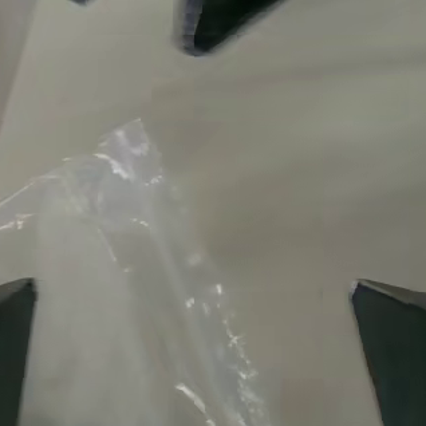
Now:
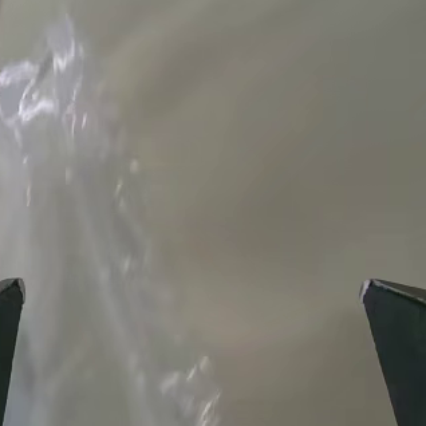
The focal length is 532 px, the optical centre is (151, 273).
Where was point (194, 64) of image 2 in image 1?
[277, 208]
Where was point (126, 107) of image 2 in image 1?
[208, 230]
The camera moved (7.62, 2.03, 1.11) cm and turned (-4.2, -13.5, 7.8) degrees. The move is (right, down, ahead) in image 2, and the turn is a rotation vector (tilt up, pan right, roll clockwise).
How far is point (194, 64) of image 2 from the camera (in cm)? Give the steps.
Match in image 1: (277, 208)
Lens distortion: small
Corrected for the turn = (277, 208) rotated by (4.2, 13.5, -7.8) degrees = (408, 133)
Disparity in x = 408 - 194 = 214 px
Pixels from centre = 408 - 151 = 257 px
Depth = (focal length × move right - pixels from centre × move ahead) / disparity = (532 × 7.62 - 257 × 1.11) / 214 = (4053.84 - 285.27) / 214 = 3768.57 / 214 = 17.6 cm
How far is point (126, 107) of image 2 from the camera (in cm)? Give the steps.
Match in image 1: (208, 230)
Lens distortion: small
Corrected for the turn = (208, 230) rotated by (4.2, 13.5, -7.8) degrees = (332, 170)
Disparity in x = 332 - 126 = 206 px
Pixels from centre = 332 - 151 = 181 px
Depth = (focal length × move right - pixels from centre × move ahead) / disparity = (532 × 7.62 - 181 × 1.11) / 206 = (4053.84 - 200.91) / 206 = 3852.93 / 206 = 18.7 cm
